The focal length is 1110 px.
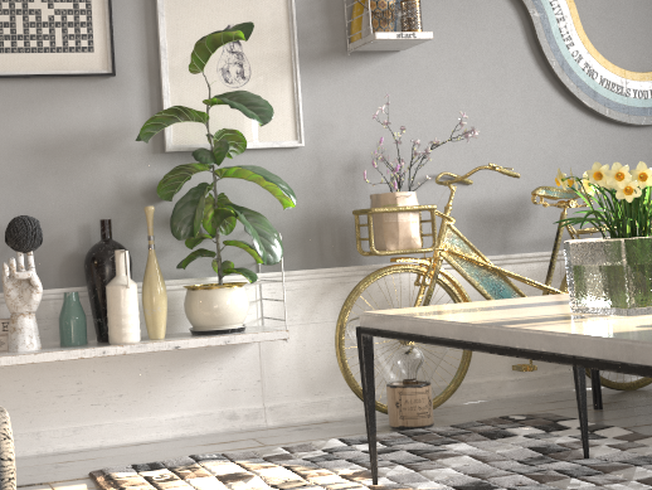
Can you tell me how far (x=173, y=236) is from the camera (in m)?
4.31

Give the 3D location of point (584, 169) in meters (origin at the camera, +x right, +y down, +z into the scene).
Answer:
(1.14, -0.34, 5.03)

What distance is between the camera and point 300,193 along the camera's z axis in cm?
452

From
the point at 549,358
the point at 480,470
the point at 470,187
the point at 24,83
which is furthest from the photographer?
the point at 470,187

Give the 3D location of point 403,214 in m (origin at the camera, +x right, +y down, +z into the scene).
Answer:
(0.30, -0.12, 4.40)

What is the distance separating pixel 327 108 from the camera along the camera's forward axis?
4.57 metres

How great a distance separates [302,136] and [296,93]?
0.58 feet

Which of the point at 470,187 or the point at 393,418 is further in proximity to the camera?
the point at 470,187

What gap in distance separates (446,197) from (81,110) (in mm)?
1586

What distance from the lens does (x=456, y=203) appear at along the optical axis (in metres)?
4.79

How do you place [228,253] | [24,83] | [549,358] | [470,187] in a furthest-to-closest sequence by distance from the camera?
[470,187] → [228,253] → [24,83] → [549,358]

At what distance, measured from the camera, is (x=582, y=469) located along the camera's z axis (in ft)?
10.8

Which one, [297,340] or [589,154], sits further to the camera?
[589,154]

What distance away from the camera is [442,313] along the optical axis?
299cm

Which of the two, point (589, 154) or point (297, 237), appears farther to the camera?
point (589, 154)

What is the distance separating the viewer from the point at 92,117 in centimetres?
419

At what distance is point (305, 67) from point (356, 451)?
162 centimetres

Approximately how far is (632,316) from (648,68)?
289 centimetres

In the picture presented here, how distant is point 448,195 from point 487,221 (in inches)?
8.3

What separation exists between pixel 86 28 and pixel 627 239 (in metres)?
2.41

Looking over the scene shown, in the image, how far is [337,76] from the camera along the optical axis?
15.1 ft

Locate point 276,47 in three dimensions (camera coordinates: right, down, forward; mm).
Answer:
(-200, -800, 4464)

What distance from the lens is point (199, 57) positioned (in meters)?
4.12
